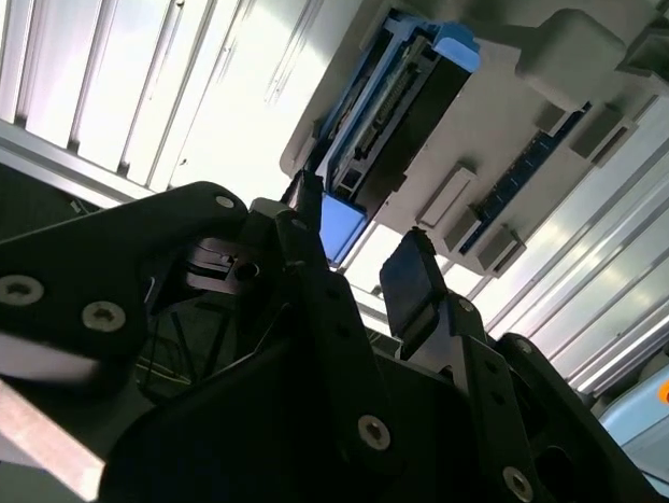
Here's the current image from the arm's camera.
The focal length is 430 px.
camera range to pixel 235,67 ... 0.299 m
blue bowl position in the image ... No blue bowl in view
line length pixel 654,199 to pixel 190,64 ... 0.379 m
ribbed metal table pixel ... 236,100
